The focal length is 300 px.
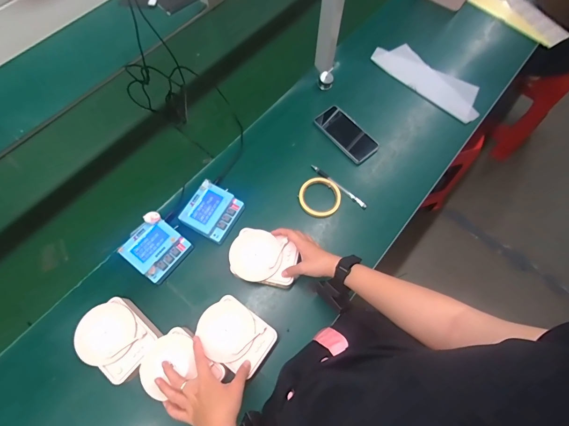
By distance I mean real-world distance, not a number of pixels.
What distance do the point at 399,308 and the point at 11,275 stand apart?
756 mm

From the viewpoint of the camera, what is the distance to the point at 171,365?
0.512 meters

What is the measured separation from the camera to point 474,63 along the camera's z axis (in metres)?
0.930

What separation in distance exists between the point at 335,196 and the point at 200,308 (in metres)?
0.378

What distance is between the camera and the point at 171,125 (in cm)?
76.1

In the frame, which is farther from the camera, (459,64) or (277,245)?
(459,64)

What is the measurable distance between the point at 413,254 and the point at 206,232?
1.313m

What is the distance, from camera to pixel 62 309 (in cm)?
58.1

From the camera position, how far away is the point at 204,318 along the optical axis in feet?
1.801

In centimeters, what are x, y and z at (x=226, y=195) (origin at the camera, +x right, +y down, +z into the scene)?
(-12.4, -3.7, 63.9)

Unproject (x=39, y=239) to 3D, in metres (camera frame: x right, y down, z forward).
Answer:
(-0.536, 0.058, 0.657)

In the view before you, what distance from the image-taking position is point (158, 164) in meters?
0.758

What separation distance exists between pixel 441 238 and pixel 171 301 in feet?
4.469

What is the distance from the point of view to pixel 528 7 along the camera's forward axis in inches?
36.91

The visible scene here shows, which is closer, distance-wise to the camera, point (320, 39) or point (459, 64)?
point (320, 39)

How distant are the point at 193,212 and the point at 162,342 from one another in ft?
0.817

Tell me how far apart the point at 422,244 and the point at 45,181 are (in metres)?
1.571

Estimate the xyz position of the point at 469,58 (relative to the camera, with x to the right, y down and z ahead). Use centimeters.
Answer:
(57.3, -48.2, 93.1)

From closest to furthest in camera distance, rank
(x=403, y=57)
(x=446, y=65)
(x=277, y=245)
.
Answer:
1. (x=277, y=245)
2. (x=403, y=57)
3. (x=446, y=65)

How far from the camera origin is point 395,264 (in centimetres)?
165.1

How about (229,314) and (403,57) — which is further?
(403,57)

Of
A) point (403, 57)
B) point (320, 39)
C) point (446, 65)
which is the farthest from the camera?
point (446, 65)

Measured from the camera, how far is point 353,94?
2.588 feet
